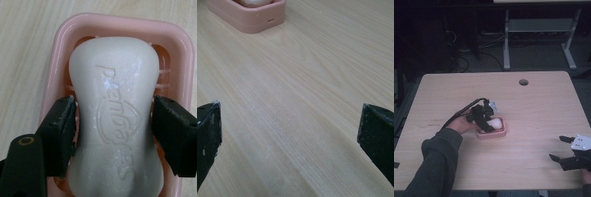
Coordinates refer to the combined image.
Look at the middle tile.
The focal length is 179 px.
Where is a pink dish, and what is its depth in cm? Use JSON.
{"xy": [249, 14], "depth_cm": 24.0}
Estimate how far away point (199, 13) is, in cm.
28.2
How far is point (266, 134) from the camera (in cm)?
15.6
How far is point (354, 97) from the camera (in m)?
0.193
